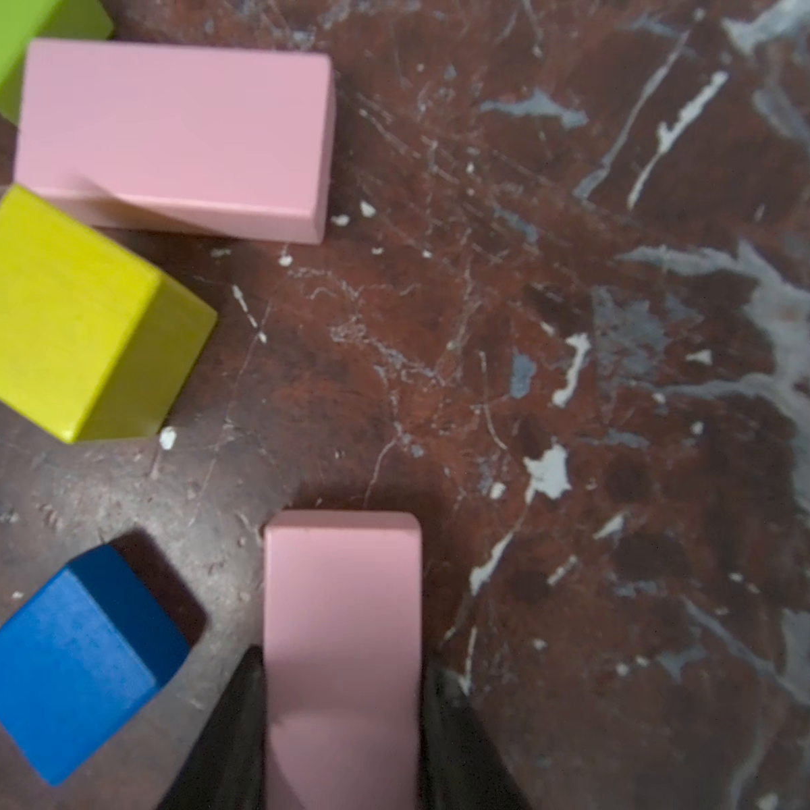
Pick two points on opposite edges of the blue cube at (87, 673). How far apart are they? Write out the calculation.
Physical size ≈ 2.9 cm
Edges: (24, 606), (129, 718)
Size in pixels = √((129 − 24)² + (718 − 606)²) = 154 px
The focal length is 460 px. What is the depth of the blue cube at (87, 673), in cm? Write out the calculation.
Depth = focal length × physical size ÷ size in pixels = 460 × 2.9 ÷ 154 = 8.7 cm
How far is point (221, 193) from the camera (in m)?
0.086
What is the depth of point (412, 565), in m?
0.085
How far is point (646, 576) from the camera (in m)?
0.096
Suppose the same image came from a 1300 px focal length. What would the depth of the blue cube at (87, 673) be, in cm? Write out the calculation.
Depth = focal length × physical size ÷ size in pixels = 1300 × 2.9 ÷ 154 = 24.5 cm
